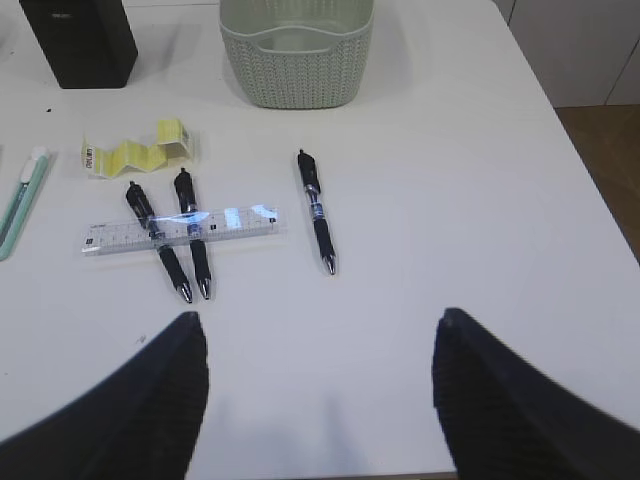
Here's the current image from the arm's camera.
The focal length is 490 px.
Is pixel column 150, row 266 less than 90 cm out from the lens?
yes

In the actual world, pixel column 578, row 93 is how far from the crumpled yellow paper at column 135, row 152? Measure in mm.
1713 mm

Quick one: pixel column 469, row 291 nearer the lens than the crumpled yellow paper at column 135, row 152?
yes

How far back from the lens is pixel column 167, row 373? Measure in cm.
9.1 cm

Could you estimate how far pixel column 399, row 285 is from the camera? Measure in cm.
38.7 cm

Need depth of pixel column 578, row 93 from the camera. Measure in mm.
1745 mm

